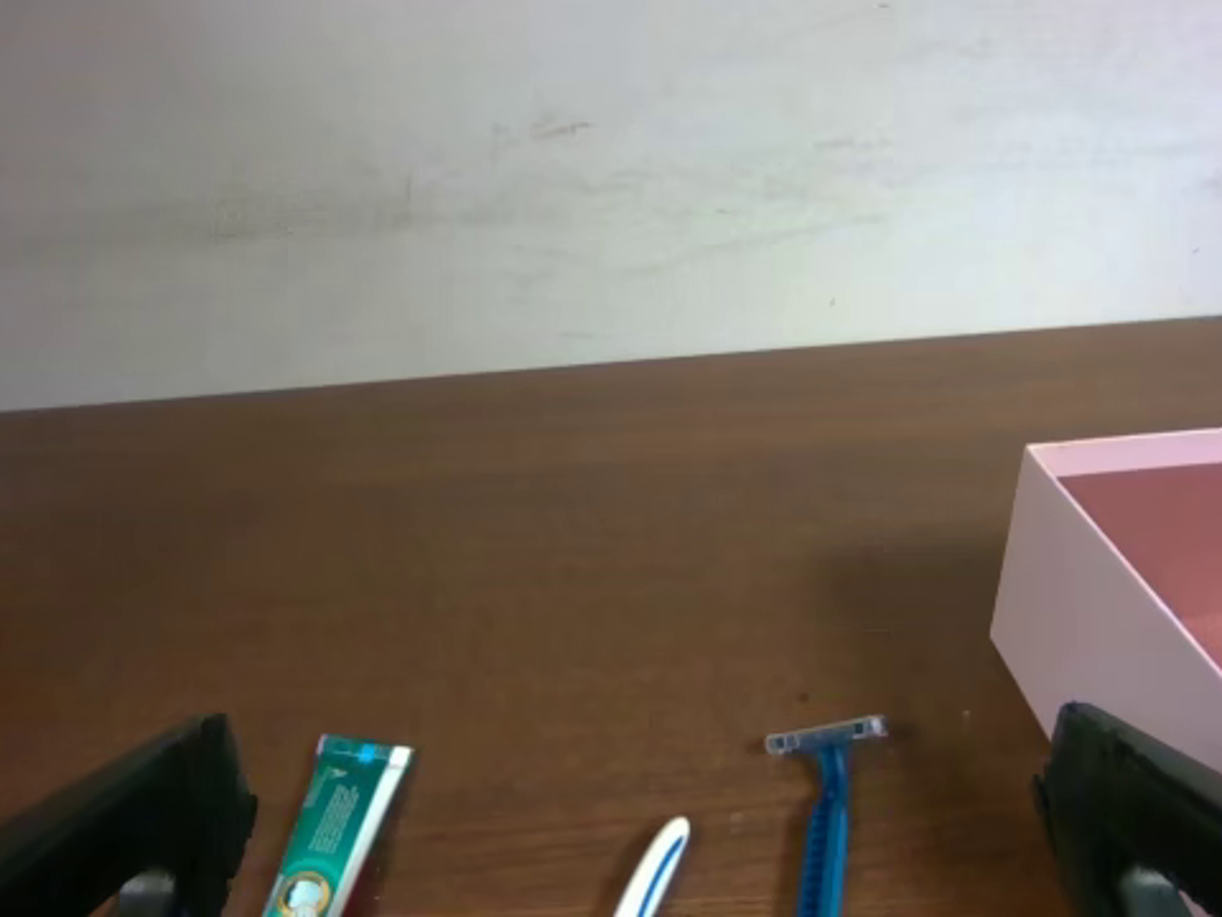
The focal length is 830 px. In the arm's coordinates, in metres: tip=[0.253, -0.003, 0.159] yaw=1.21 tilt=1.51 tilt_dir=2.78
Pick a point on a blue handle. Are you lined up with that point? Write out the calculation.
Blue handle: pixel (828, 829)
Going straight down, the gripper lands: below the picture
Offset right in the picture ≈ 0.047 m
Offset up in the picture ≈ 0.108 m
Picture right, in the arm's axes = (cos(yaw), sin(yaw)) = (cos(1.21), sin(1.21)) = (0.353, 0.936)
Picture up, in the arm's axes = (-sin(yaw), cos(yaw)) = (-0.936, 0.353)
Move = offset right · picture right + offset up · picture up = 0.047 · (0.353, 0.936) + 0.108 · (-0.936, 0.353) = (-0.084, 0.082) m
Goal = tip + move = (0.253, -0.003) + (-0.084, 0.082) = (0.169, 0.079) m
Length of the move = √((-0.084)² + 0.082²) = 0.117 m
Lined up (within 0.02 m)? 0.117 ≥ 0.02, so no
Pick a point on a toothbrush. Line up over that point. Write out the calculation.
Toothbrush: pixel (653, 877)
Going straight down, the gripper lands: below the picture
Offset right in the picture ≈ -0.010 m
Offset up in the picture ≈ 0.092 m
Picture right, in the arm's axes = (cos(yaw), sin(yaw)) = (cos(1.21), sin(1.21)) = (0.353, 0.936)
Picture up, in the arm's axes = (-sin(yaw), cos(yaw)) = (-0.936, 0.353)
Move = offset right · picture right + offset up · picture up = -0.010 · (0.353, 0.936) + 0.092 · (-0.936, 0.353) = (-0.090, 0.023) m
Goal = tip + move = (0.253, -0.003) + (-0.090, 0.023) = (0.163, 0.020) m
Length of the move = √((-0.090)² + 0.023²) = 0.093 m
Lined up to begin with (within 0.02 m)? 0.093 ≥ 0.02, so no
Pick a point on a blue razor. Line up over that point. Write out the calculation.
Blue razor: pixel (821, 742)
Going straight down, the gripper lands: below the picture
Offset right in the picture ≈ 0.050 m
Offset up in the picture ≈ 0.142 m
Picture right, in the arm's axes = (cos(yaw), sin(yaw)) = (cos(1.21), sin(1.21)) = (0.353, 0.936)
Picture up, in the arm's axes = (-sin(yaw), cos(yaw)) = (-0.936, 0.353)
Move = offset right · picture right + offset up · picture up = 0.050 · (0.353, 0.936) + 0.142 · (-0.936, 0.353) = (-0.115, 0.097) m
Goal = tip + move = (0.253, -0.003) + (-0.115, 0.097) = (0.138, 0.094) m
Length of the move = √((-0.115)² + 0.097²) = 0.150 m
Lined up to begin with (within 0.02 m)? 0.150 ≥ 0.02, so no
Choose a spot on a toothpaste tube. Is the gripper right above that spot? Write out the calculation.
Toothpaste tube: pixel (357, 765)
Going straight down, the gripper lands: below the picture
Offset right in the picture ≈ -0.118 m
Offset up in the picture ≈ 0.139 m
Picture right, in the arm's axes = (cos(yaw), sin(yaw)) = (cos(1.21), sin(1.21)) = (0.353, 0.936)
Picture up, in the arm's axes = (-sin(yaw), cos(yaw)) = (-0.936, 0.353)
Move = offset right · picture right + offset up · picture up = -0.118 · (0.353, 0.936) + 0.139 · (-0.936, 0.353) = (-0.172, -0.061) m
Goal = tip + move = (0.253, -0.003) + (-0.172, -0.061) = (0.081, -0.064) m
Length of the move = √((-0.172)² + (-0.061)²) = 0.182 m
Lined up (within 0.02 m)? 0.182 ≥ 0.02, so no
